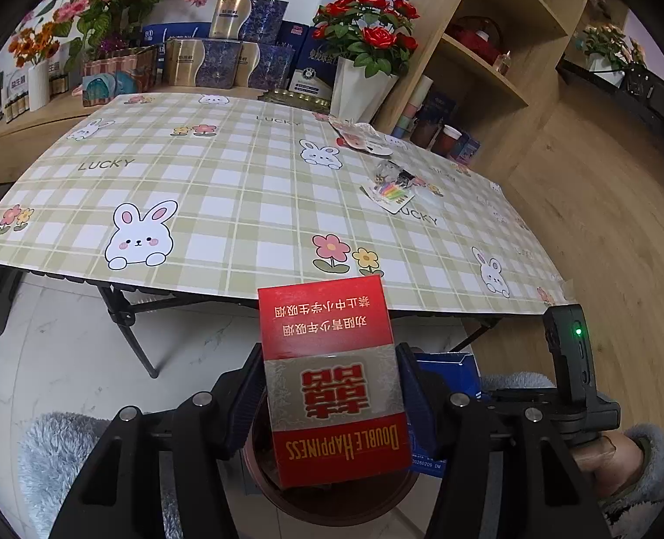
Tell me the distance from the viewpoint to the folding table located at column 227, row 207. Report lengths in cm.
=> Around 27.1 centimeters.
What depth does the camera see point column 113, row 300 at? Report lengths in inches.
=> It's roughly 11.5 inches from the lens.
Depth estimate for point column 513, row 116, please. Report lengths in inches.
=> 26.3 inches from the camera.
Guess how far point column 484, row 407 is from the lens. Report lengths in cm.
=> The camera is 6.9 centimeters from point column 484, row 407.
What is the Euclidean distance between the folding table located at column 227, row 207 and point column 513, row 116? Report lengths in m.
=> Roughly 0.977 meters.
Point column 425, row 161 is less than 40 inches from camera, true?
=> yes
